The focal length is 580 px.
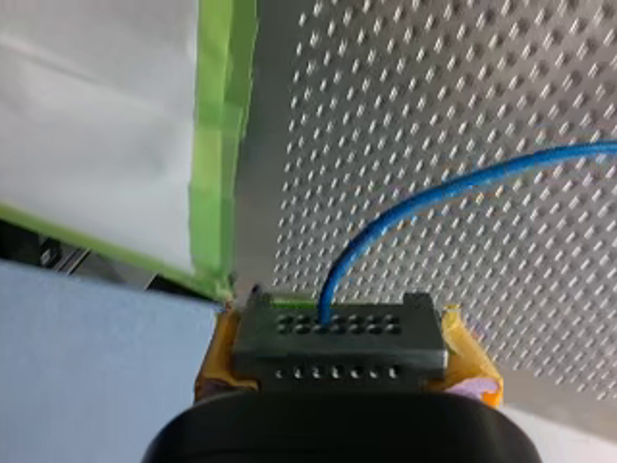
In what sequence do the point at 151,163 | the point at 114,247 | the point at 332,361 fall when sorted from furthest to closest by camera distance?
1. the point at 114,247
2. the point at 151,163
3. the point at 332,361

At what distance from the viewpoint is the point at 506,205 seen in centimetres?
42.6

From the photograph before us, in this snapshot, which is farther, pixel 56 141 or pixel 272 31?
pixel 56 141

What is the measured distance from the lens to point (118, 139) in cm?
52.3

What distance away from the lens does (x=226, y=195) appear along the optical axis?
51.7 centimetres

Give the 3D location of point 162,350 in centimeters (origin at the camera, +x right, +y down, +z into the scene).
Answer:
(-16.8, 13.7, 67.2)

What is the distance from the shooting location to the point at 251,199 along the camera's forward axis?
0.51m

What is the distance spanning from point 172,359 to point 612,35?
550mm

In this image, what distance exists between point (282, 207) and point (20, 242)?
2.413ft

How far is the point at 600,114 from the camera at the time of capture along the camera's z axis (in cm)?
35.6

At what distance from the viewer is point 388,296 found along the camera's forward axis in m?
0.53

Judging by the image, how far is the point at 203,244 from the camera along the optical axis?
1.882 ft

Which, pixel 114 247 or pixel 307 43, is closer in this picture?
pixel 307 43

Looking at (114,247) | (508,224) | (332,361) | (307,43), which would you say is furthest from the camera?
(114,247)

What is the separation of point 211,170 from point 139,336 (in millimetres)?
258

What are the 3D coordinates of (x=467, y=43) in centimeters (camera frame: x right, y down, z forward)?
(9.7, -11.5, 35.6)

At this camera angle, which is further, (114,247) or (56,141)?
(114,247)

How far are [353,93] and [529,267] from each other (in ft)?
0.64

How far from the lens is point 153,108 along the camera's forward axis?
0.48 metres

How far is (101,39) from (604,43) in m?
0.36

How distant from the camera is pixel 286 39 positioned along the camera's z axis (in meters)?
0.40

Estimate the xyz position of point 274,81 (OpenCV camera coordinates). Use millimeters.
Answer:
(-24, -107, 422)

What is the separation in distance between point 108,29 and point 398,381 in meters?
0.42
